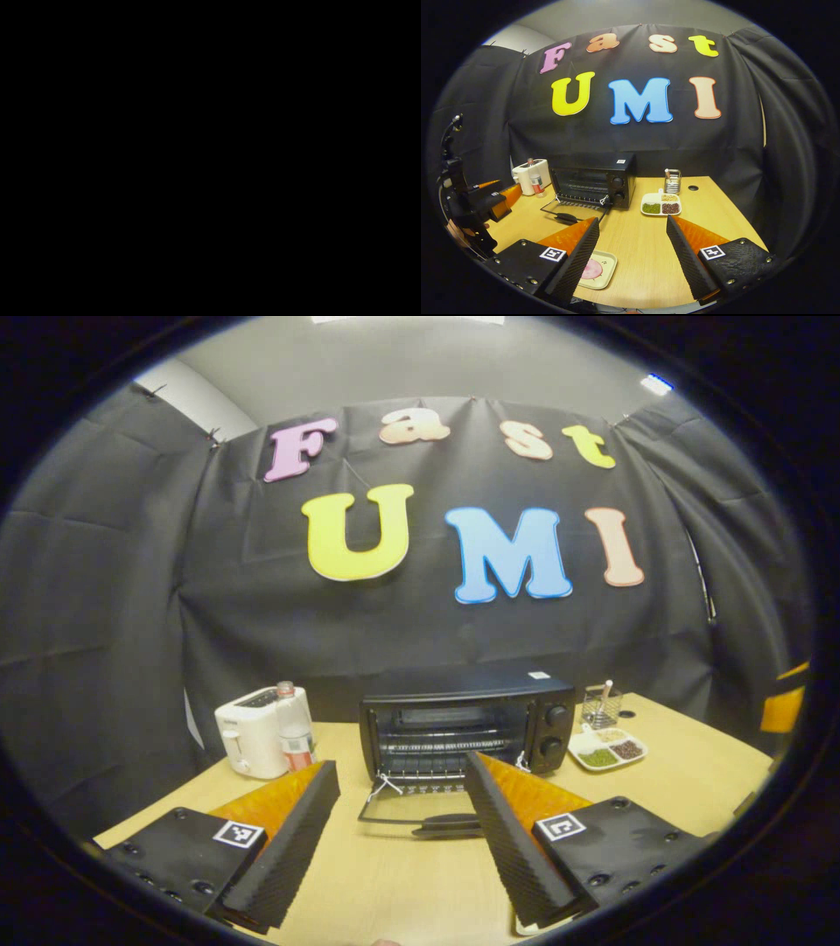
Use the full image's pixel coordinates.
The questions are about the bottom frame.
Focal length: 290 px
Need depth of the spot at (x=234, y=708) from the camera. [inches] About 18.3 in.
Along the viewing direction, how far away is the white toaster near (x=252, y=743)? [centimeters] About 43.0 cm.
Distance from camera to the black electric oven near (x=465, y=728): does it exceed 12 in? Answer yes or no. Yes.
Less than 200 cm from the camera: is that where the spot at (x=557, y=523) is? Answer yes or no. Yes.
